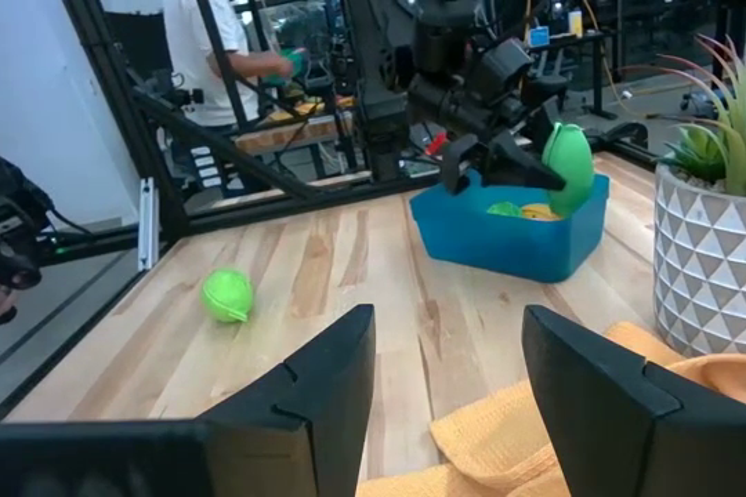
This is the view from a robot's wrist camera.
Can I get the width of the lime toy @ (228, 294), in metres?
0.048
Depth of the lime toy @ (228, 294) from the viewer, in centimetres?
45.7
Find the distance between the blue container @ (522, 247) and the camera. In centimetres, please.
41.9
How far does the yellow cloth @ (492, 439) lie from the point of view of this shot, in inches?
10.5
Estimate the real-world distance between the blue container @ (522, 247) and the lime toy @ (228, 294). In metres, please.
0.297
